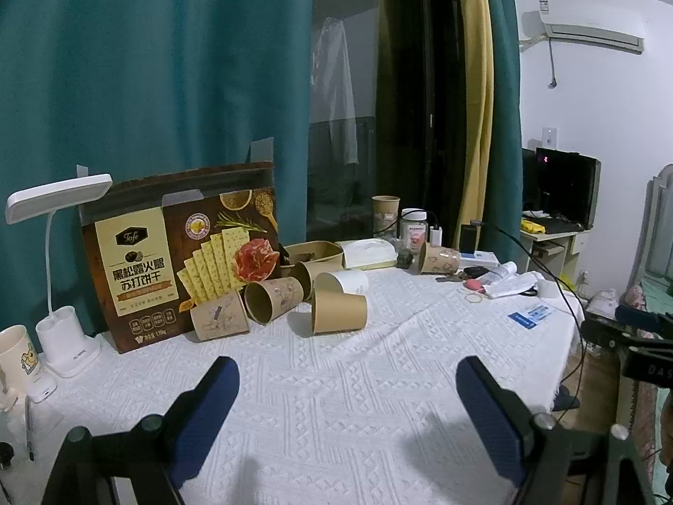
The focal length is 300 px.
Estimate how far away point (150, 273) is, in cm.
37.9
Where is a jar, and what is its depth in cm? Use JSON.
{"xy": [413, 223], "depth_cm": 73.5}
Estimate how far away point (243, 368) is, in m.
0.375
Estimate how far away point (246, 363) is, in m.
0.386
